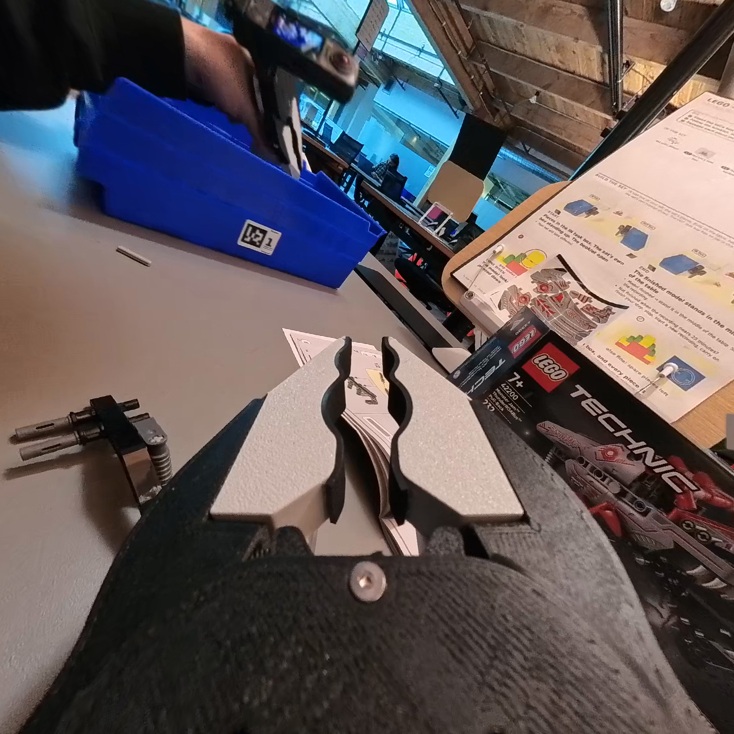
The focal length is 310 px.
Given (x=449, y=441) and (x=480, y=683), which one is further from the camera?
(x=449, y=441)

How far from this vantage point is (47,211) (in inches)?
8.89

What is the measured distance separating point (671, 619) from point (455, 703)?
0.274m

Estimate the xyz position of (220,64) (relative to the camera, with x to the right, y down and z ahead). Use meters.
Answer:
(-0.141, -0.292, 0.296)

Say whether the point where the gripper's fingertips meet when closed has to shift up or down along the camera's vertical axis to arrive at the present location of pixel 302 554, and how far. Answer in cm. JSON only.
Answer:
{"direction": "down", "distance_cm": 4.9}

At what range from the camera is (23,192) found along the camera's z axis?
22.7 cm

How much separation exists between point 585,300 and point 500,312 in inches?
3.67

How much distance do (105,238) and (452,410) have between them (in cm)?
29.6

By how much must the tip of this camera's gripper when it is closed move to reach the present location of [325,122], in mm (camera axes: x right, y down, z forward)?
(-652, -3798, 4643)

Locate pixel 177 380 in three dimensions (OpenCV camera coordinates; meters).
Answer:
(-0.113, 0.008, 0.183)

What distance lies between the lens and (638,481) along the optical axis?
0.694 feet

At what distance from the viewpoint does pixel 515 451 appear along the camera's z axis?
7.8cm

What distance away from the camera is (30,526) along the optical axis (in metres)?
0.107

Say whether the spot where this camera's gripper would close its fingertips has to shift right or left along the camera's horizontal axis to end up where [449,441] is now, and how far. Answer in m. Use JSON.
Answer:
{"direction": "right", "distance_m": 0.022}

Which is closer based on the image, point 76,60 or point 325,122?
point 76,60

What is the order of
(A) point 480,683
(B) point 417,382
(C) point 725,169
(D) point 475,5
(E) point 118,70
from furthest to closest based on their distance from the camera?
(D) point 475,5 → (C) point 725,169 → (E) point 118,70 → (B) point 417,382 → (A) point 480,683

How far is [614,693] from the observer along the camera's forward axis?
0.039 meters

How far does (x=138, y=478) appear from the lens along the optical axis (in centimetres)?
11.4

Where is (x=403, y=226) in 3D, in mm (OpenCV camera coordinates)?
(246, -945, 2077)

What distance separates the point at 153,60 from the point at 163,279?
196 mm

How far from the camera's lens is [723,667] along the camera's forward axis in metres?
0.185

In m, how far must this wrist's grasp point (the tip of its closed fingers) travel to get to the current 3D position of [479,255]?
0.344

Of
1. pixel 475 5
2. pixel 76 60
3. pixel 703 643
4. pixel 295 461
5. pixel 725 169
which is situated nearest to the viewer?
pixel 295 461

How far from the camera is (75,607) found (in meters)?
0.099

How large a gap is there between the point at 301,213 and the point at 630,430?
35.0 cm

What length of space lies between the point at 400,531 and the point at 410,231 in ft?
6.883

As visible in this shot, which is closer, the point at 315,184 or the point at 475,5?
the point at 315,184
